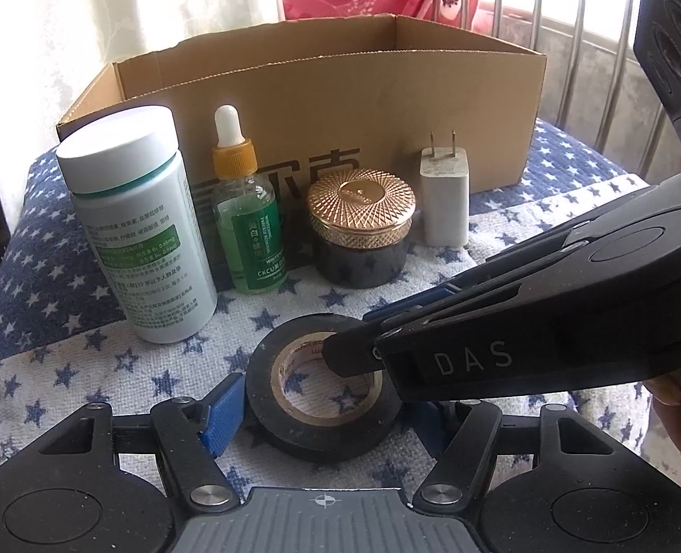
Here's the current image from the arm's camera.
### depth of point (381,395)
14.0 cm

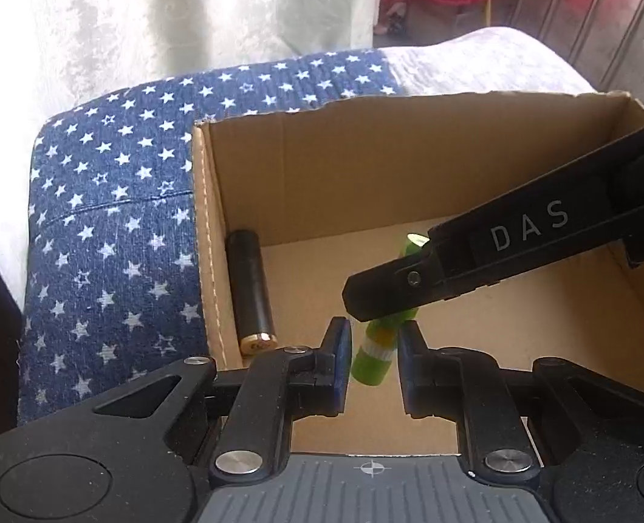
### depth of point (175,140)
34.2 cm

